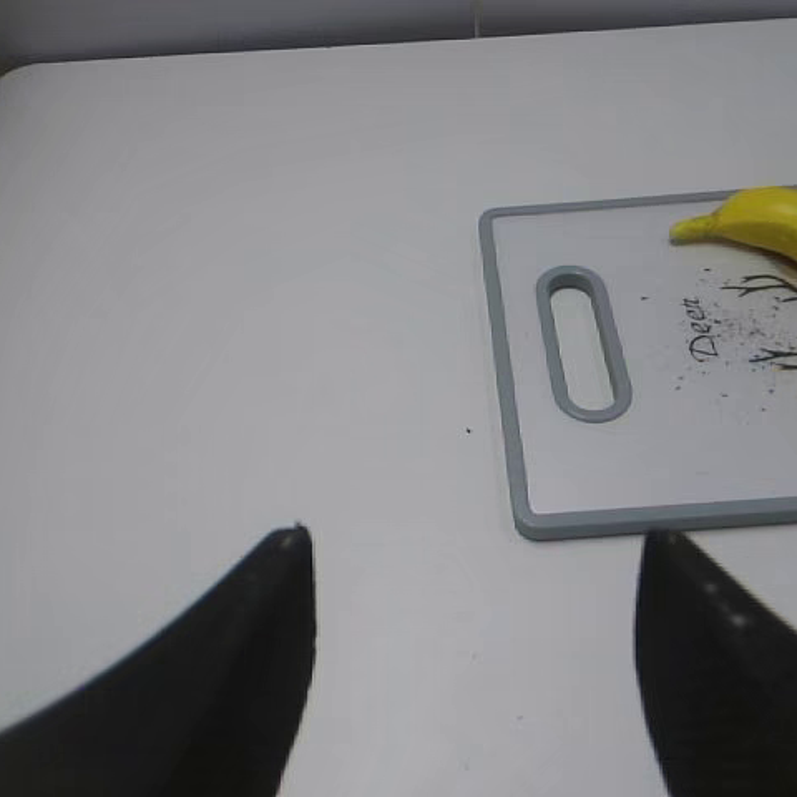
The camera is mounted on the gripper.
Input: Can you estimate how wide the grey handle located at (562, 278) actually is? In mm, please. Leave out the unit.
Output: 39
